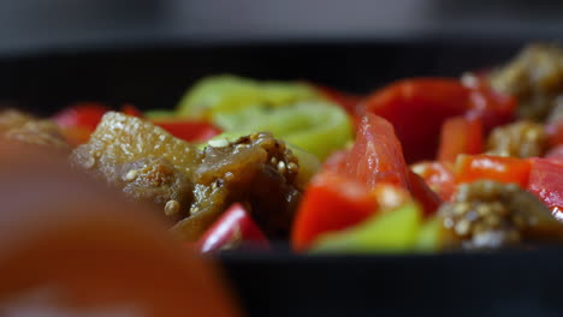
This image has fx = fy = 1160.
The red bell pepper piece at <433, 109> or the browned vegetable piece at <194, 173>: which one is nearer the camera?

browned vegetable piece

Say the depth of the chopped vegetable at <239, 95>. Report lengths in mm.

333

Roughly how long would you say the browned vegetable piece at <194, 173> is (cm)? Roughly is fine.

4

